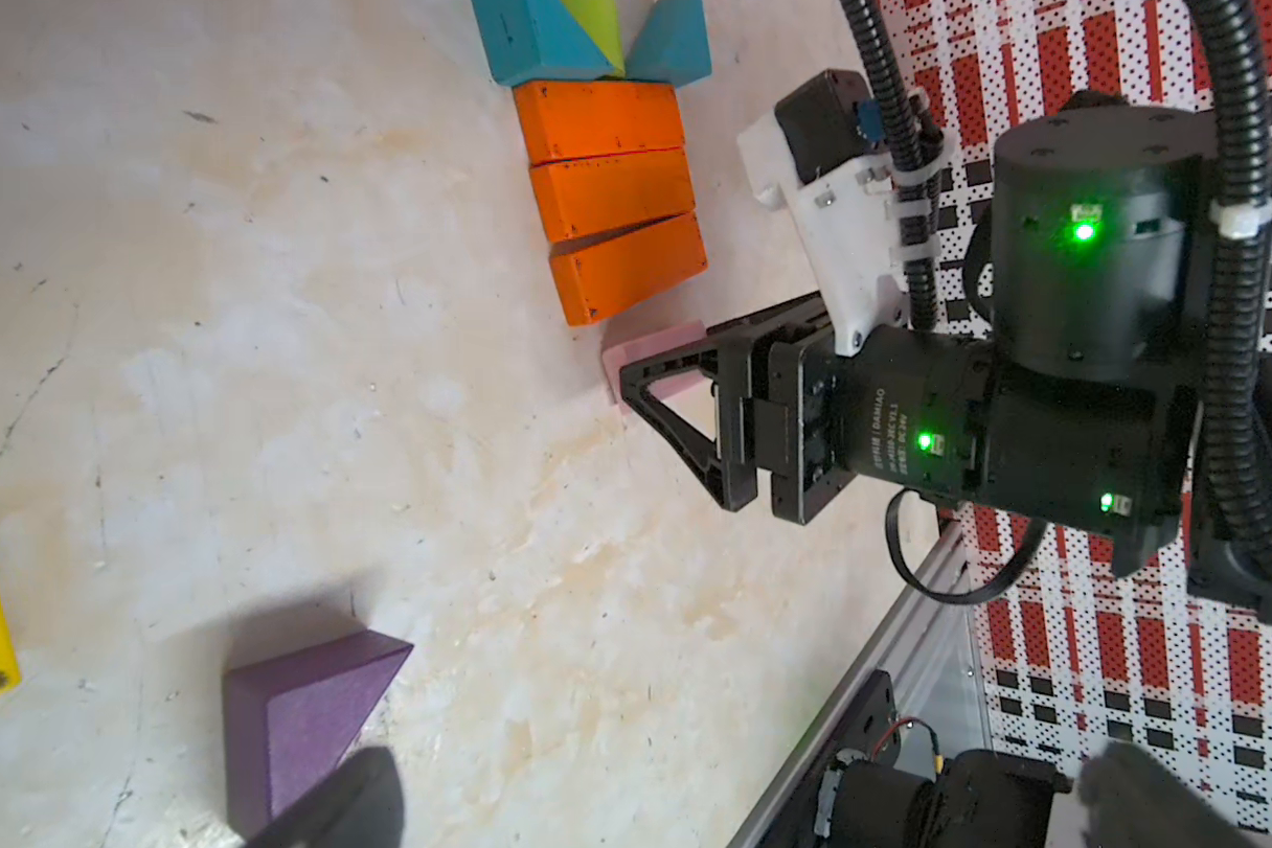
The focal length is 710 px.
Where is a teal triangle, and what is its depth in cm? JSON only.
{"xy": [532, 37], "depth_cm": 26.0}
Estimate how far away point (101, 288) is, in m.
0.178
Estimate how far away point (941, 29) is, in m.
0.578
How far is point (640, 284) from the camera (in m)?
0.320
